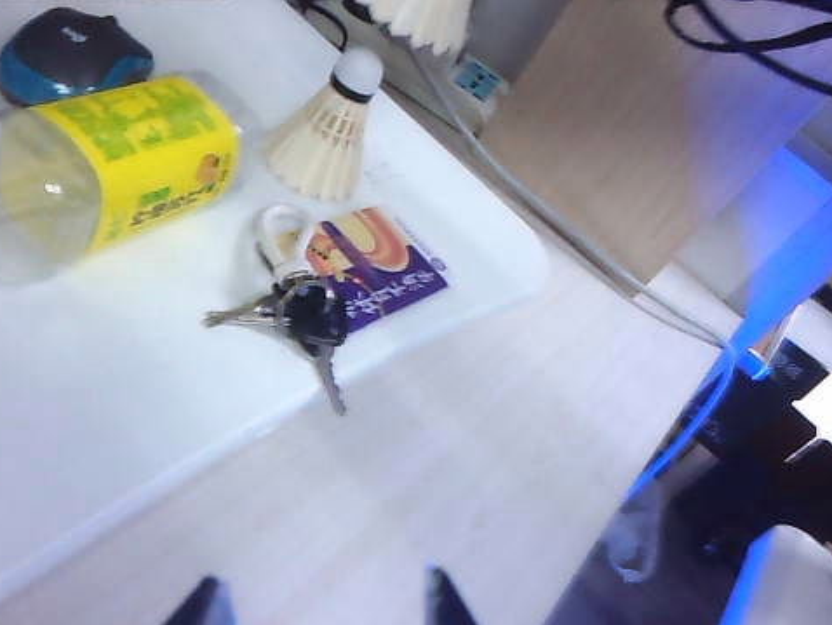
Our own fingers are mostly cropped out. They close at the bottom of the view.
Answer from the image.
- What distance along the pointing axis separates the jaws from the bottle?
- 212 mm
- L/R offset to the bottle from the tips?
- 131 mm to the left
